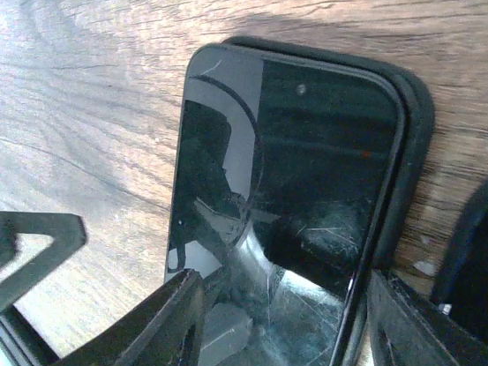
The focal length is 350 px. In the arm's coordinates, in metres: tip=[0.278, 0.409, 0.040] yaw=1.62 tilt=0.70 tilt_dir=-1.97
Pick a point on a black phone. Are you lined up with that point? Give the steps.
Black phone: pixel (293, 136)
Going straight down, the gripper lands at: (308, 276)
Offset right in the image ≈ -0.005 m
Offset up in the image ≈ 0.042 m
Image right, in the arm's axes = (cos(yaw), sin(yaw)) = (cos(1.62), sin(1.62)) = (-0.049, 0.999)
Image up, in the arm's axes = (-sin(yaw), cos(yaw)) = (-0.999, -0.049)
Move = offset right × image right + offset up × image up = -0.005 × (-0.049, 0.999) + 0.042 × (-0.999, -0.049) = (-0.042, -0.007) m
New position = tip + move = (0.278, 0.409) + (-0.042, -0.007) = (0.236, 0.402) m
Distance to move = √((-0.042)² + (-0.007)²) = 0.043 m
Lined up (within 0.02 m)? 0.043 ≥ 0.02, so no
